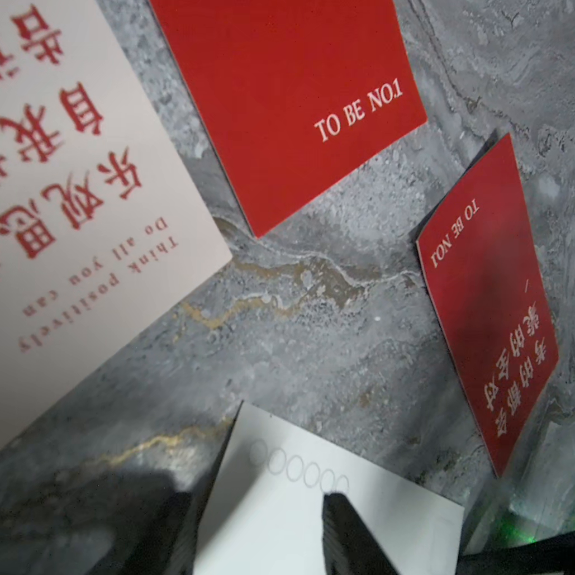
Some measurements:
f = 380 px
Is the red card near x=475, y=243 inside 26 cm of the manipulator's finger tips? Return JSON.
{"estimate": true}

